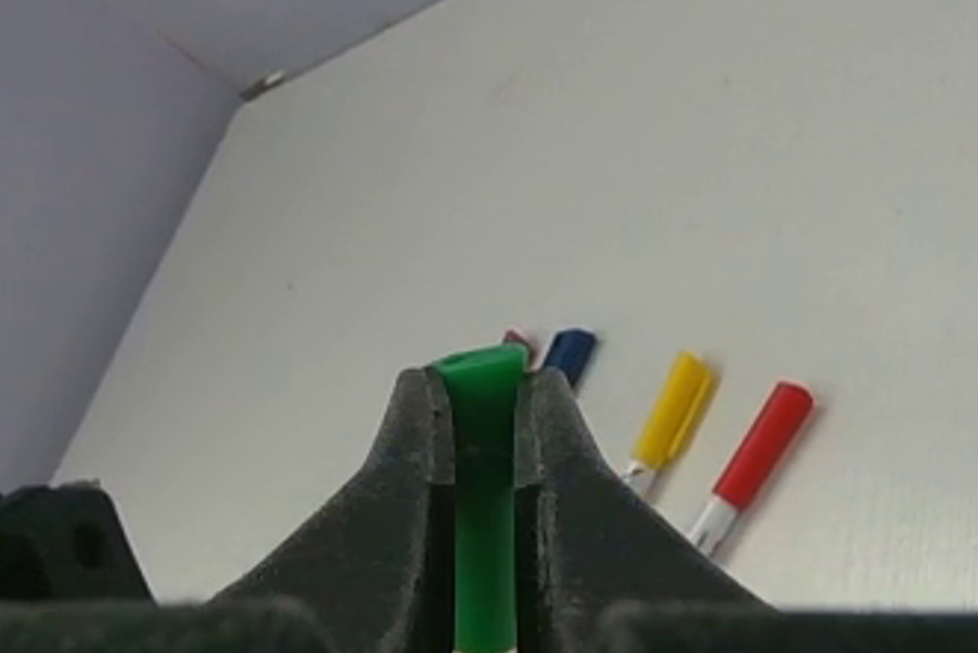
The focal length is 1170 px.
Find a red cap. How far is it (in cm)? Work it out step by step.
Location: (784, 412)
Endpoints: (727, 503), (799, 388)
Size in the image = √((799 - 727)² + (503 - 388)²) = 136 px
Real size ≈ 4.1 cm
Depth = focal length × real size / size in the image = 1170 × 4.1 / 136 = 35.3 cm
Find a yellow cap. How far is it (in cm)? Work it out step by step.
Location: (692, 382)
Endpoints: (651, 464), (700, 360)
Size in the image = √((700 - 651)² + (464 - 360)²) = 115 px
Real size ≈ 3.9 cm
Depth = focal length × real size / size in the image = 1170 × 3.9 / 115 = 39.7 cm
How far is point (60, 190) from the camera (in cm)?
87.3
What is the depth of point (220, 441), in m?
0.645
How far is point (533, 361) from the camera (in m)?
0.475
